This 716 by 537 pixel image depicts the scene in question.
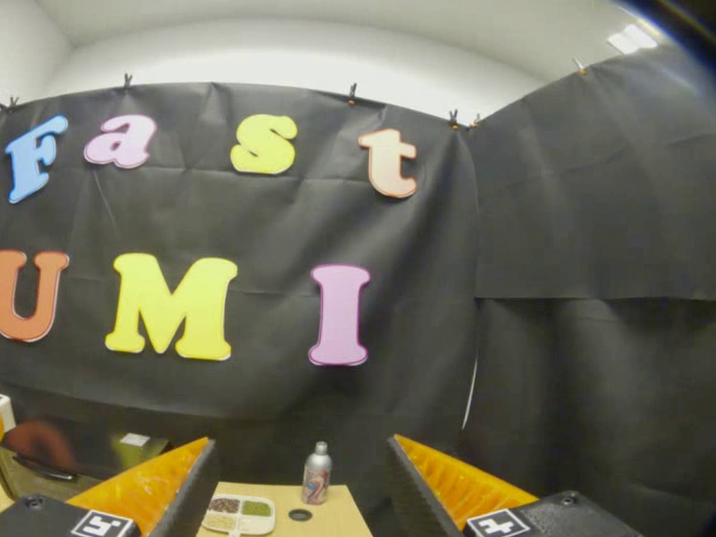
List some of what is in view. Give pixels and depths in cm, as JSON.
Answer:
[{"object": "oven", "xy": [64, 457], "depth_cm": 32.4}]

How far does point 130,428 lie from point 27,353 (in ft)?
1.344

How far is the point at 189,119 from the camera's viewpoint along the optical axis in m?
0.892

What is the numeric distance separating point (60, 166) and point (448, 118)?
4.549ft

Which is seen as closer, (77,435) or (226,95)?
(77,435)

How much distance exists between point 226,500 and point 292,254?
728 millimetres

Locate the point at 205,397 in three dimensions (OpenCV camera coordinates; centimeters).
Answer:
(-38.3, 37.1, 73.1)

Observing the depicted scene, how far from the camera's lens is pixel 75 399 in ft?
1.953

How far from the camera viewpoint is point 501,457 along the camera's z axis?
0.669 m

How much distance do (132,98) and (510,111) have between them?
1275 mm

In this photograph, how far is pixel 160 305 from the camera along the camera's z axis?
0.759m

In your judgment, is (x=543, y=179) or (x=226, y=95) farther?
(x=226, y=95)

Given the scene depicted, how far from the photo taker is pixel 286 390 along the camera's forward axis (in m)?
0.785

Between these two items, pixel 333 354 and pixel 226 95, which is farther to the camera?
pixel 226 95

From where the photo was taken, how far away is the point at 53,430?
40.2cm

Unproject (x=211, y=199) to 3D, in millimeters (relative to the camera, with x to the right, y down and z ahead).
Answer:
(-398, -234, 861)

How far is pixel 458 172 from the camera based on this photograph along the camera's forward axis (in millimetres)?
1073

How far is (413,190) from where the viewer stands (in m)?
1.017
